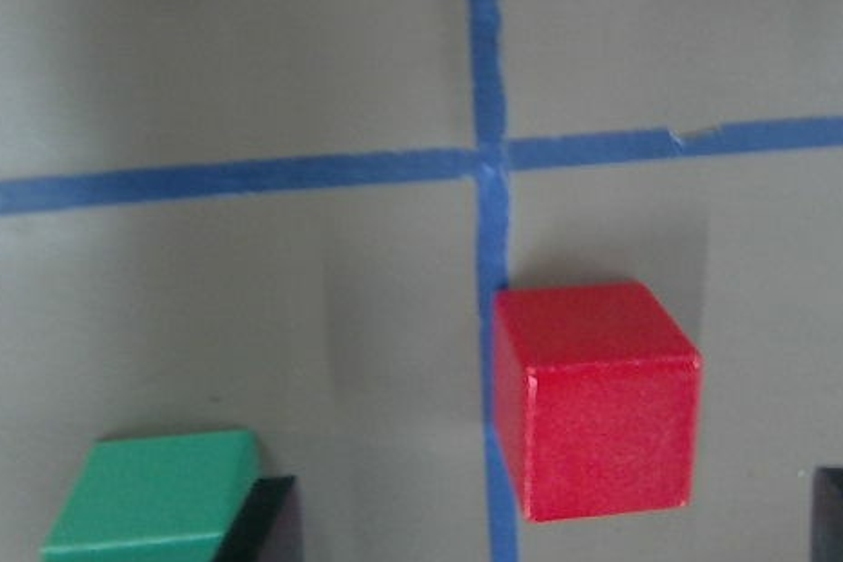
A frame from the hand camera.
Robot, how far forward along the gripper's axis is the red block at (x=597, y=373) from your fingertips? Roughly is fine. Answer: 6 centimetres.
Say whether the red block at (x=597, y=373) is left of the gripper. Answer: No.
